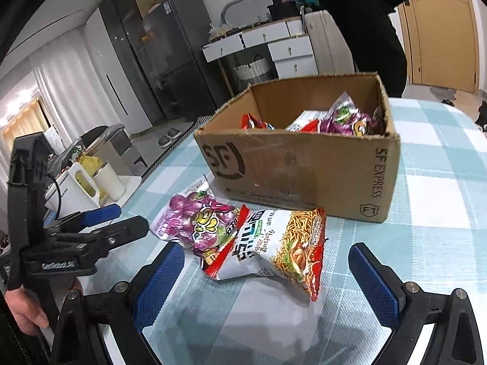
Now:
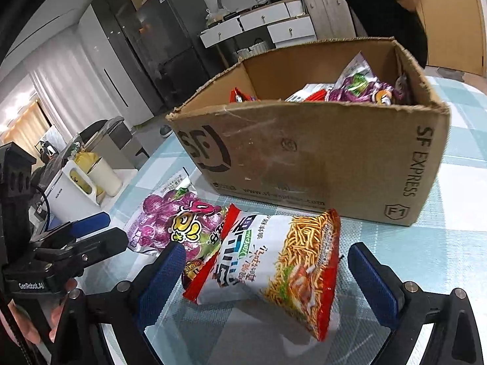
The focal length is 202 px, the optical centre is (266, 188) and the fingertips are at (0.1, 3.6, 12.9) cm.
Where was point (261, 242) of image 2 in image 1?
[269, 227]
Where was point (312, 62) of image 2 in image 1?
[309, 91]
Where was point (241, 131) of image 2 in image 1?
[257, 149]
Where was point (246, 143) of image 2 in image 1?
[259, 158]
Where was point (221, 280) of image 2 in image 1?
[240, 255]
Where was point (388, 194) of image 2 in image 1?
[361, 196]
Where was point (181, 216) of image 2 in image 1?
[203, 212]
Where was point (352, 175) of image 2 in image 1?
[334, 183]
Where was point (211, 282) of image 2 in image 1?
[230, 259]
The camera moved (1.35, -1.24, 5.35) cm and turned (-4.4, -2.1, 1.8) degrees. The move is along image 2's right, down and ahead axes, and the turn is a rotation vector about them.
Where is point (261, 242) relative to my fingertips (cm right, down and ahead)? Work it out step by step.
Match in image 1: (269, 227)
Lens distortion: small
Corrected for the turn = (269, 227) rotated by (4.4, 2.1, -1.8) degrees = (277, 211)
Shift in y = 211 - 242 = -31 px
Pixels from centre = 211 - 188 = 23 px
Depth = (focal length * move down - pixels from centre * move ahead) / shift = (202 * (-1.24) - 23 * 5.35) / (-31) = (-250.48 - 123.05) / (-31) = -373.53 / (-31) = 12.0 cm
Right of the camera = (x - centre x) * depth / focal length = (261 - 266) * 12.0 / 202 = -0.3 cm
Down from the camera = (y - centre y) * depth / focal length = (242 - 188) * 12.0 / 202 = 3.2 cm
From the fingertips = (right, down, depth) - fingertips = (-0.3, 3.2, 12.0) - (0.1, 3.6, 12.9) = (-0.4, -0.4, -0.9) cm
Between the fingers? yes
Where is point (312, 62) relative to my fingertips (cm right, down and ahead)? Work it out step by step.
Match in image 1: (309, 91)
Lens distortion: too large to triangulate
Estimated depth ~ 21.5 cm
Right of the camera ~ 5.8 cm
Down from the camera ~ -16.0 cm
From the fingertips = (right, down, depth) - fingertips = (5.8, -16.0, 21.5) - (0.1, 3.6, 12.9) = (5.7, -19.6, 8.6) cm
Between the fingers? no
